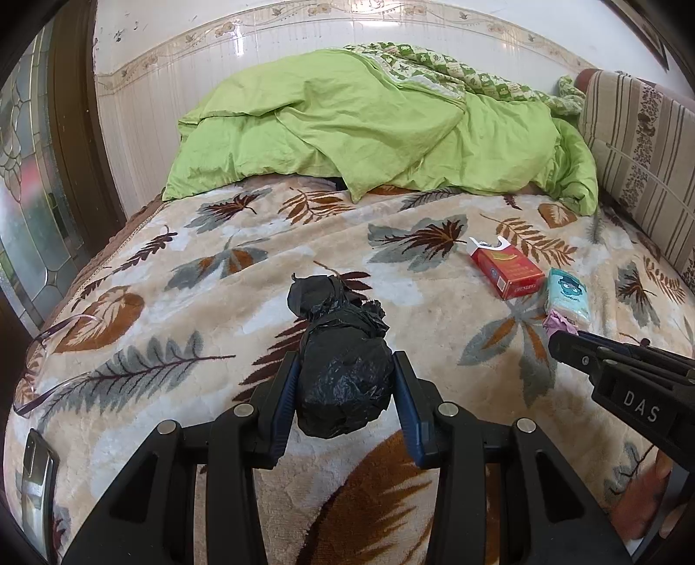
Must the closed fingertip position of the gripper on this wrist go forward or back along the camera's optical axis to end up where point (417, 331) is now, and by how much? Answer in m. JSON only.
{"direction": "forward", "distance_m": 0.080}

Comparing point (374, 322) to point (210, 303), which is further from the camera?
point (210, 303)

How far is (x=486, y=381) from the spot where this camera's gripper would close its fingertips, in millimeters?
115

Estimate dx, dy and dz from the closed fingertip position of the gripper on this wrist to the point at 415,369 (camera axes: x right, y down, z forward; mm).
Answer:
(50, 23, 52)

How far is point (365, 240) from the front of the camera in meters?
0.322

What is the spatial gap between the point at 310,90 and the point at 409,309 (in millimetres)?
439

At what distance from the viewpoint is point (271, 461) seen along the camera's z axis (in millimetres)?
62

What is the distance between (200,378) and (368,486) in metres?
0.143

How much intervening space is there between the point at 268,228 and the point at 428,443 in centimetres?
35.9

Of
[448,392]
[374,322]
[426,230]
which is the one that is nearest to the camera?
[374,322]

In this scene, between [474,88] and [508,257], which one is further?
[474,88]

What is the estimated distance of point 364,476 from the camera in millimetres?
123

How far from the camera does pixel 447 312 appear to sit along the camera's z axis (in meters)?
0.226

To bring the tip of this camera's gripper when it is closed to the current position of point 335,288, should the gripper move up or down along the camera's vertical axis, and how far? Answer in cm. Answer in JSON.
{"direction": "up", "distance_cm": 3.5}

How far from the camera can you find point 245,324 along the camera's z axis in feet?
0.724

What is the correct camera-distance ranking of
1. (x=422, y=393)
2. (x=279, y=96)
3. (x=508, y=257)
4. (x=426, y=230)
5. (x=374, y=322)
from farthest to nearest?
(x=279, y=96) > (x=426, y=230) > (x=508, y=257) > (x=374, y=322) > (x=422, y=393)

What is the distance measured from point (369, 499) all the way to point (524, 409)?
4.79 inches

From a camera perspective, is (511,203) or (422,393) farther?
(511,203)

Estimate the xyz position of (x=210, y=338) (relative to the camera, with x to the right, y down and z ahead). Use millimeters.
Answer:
(-118, 42, 207)

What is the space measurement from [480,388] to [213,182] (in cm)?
58.6

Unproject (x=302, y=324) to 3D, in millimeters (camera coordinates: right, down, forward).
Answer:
(-36, 29, 219)

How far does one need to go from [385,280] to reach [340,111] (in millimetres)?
348

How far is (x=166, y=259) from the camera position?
1.087ft

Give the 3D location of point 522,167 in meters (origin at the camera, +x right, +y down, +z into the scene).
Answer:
(0.384, -0.266, 0.445)

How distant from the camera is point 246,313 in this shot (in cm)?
23.0

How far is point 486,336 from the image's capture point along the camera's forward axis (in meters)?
0.202

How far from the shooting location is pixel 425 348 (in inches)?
7.75
